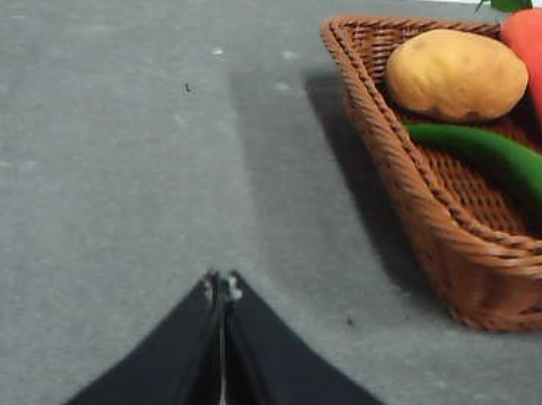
Question: Dragging the carrot to the left in the image: toward the centre or away from the centre?
Answer: Toward the centre

Question: Scanning this image left to right, as in English, would you reach the carrot after or before the centre?
Answer: After

Question: From the camera's view, is it false that the potato is to the right of the gripper?
Answer: No

Question: Turning the photo upside down by spinning it 180 degrees, on which side would the potato appear, left or right?
Answer: Left

